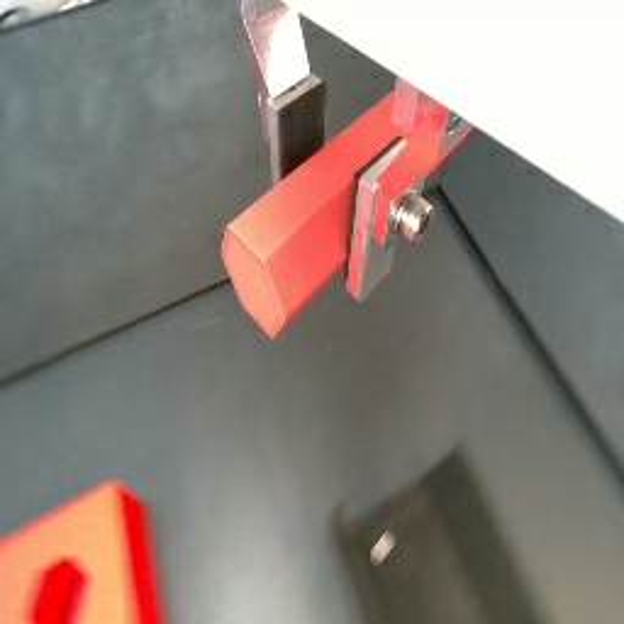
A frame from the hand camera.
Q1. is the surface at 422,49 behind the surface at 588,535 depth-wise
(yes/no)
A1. No.

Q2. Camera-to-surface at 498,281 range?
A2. 38.0 cm.

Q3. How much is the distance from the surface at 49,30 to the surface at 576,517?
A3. 51.6 cm.

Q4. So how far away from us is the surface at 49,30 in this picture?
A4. 31.8 cm.

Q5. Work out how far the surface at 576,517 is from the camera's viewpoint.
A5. 28.8 cm.

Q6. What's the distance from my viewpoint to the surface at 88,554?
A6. 24.8 cm.

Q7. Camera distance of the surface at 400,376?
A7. 34.4 cm.

